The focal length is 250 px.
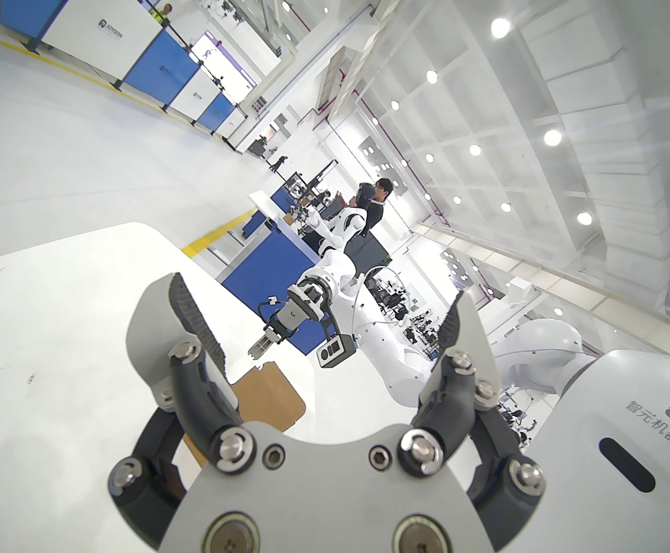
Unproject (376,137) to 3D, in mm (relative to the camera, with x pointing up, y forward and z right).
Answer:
(3594, 6080, 1239)

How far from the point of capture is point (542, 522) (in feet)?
0.925

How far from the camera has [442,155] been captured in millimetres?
5486

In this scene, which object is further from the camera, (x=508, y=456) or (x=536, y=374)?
(x=536, y=374)

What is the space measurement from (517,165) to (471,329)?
5.411m

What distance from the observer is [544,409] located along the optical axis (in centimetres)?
467.4

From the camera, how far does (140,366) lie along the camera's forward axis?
7.9cm

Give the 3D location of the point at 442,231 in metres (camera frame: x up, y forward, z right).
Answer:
(1.292, 6.230, 2.902)

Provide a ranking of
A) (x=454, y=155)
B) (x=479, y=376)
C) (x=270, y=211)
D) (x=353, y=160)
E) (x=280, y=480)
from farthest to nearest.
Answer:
(x=353, y=160)
(x=454, y=155)
(x=270, y=211)
(x=479, y=376)
(x=280, y=480)

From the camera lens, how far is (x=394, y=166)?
20.307ft

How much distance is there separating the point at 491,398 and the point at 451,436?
0.024 metres

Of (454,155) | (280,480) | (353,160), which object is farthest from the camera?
(353,160)

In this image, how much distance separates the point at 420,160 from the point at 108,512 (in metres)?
7.276

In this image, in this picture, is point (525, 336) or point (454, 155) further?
point (454, 155)

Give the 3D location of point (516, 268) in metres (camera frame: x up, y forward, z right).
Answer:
(0.325, 5.279, 4.123)

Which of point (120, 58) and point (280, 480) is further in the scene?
point (120, 58)

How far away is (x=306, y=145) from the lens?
5.896 meters

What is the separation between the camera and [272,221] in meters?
1.255

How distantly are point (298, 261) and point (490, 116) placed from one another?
461.5 centimetres

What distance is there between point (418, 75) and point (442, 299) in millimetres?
4744

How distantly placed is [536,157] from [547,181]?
0.435 metres

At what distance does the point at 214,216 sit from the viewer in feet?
9.426

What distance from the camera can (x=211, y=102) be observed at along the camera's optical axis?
15.415ft
